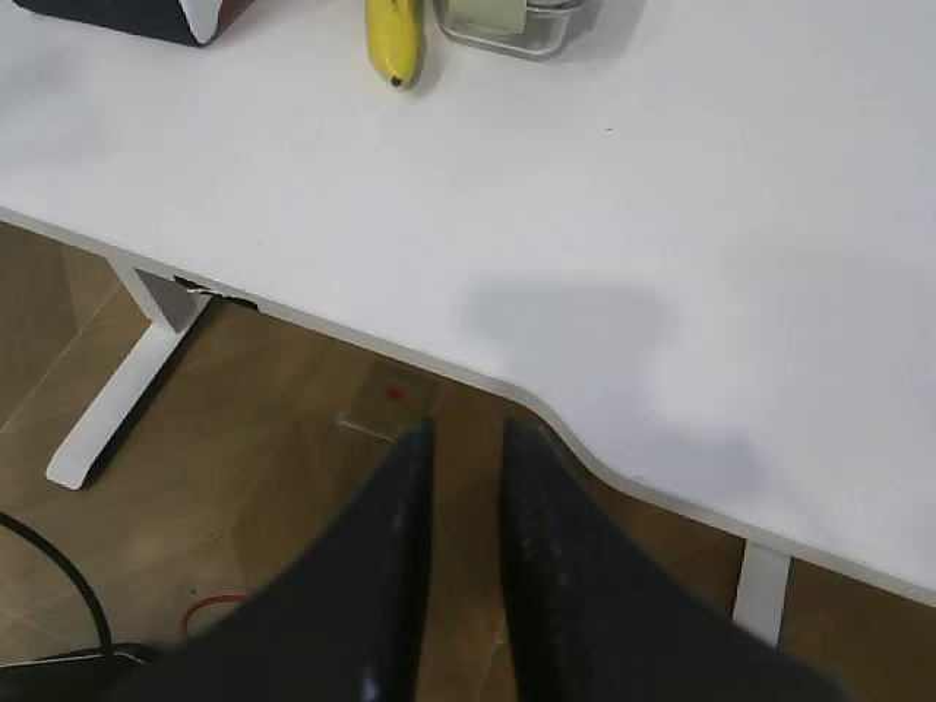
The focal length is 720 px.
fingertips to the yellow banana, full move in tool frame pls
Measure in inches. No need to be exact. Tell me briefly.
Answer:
1 inch to the left, 2 inches up and 14 inches forward to get there.
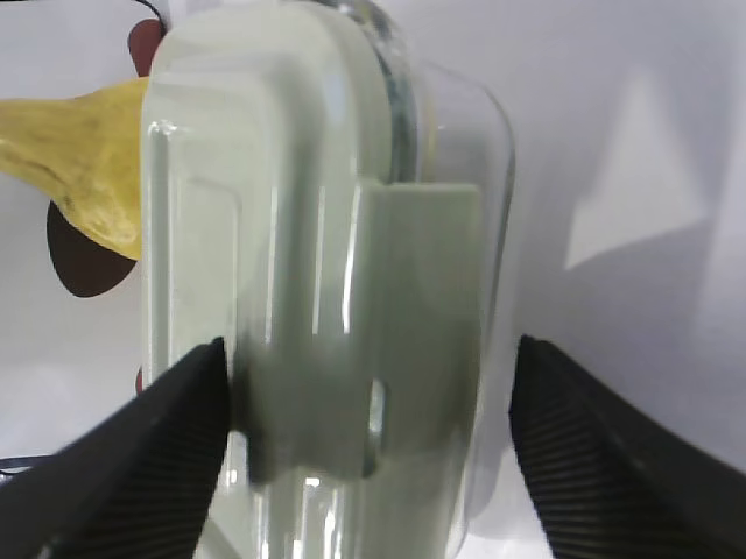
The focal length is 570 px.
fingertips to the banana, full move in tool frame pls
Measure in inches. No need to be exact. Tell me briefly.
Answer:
4 inches to the left, 1 inch up and 5 inches forward to get there.
